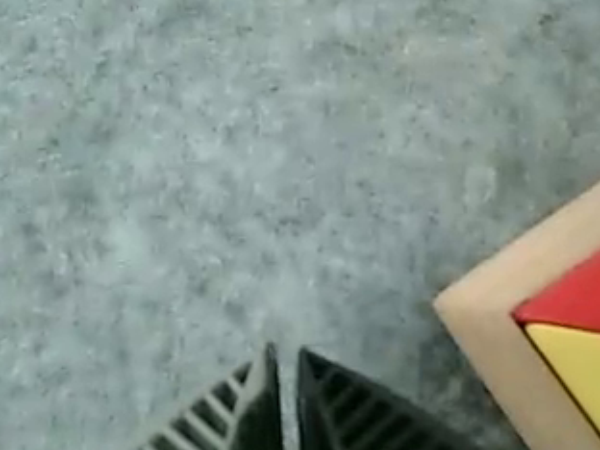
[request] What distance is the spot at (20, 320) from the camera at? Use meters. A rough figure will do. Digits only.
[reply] 0.17
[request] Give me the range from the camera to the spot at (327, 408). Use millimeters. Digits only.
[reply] 112
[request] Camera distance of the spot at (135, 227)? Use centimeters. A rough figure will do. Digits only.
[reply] 17
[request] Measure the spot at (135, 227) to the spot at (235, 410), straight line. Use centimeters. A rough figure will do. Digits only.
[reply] 6
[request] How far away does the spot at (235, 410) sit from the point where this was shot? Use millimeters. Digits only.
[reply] 114
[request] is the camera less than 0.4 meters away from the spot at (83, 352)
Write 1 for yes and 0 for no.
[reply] 1
